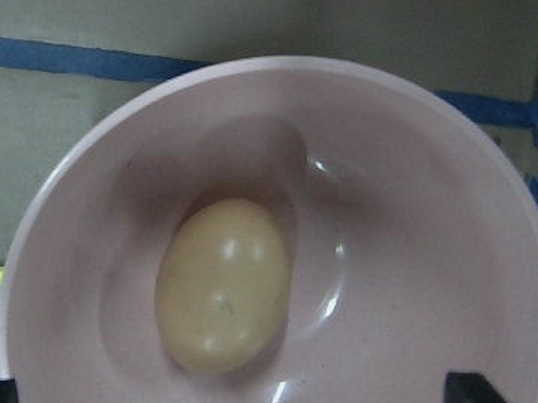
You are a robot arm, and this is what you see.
1. Would the pink bowl located at (x=426, y=267) require a move to the left to line up with the stationary gripper? Write 1 for yes and 0 for no.
1
2. Reply with right or left: which side of the pink bowl located at (x=426, y=267) is the egg on in the image?
left
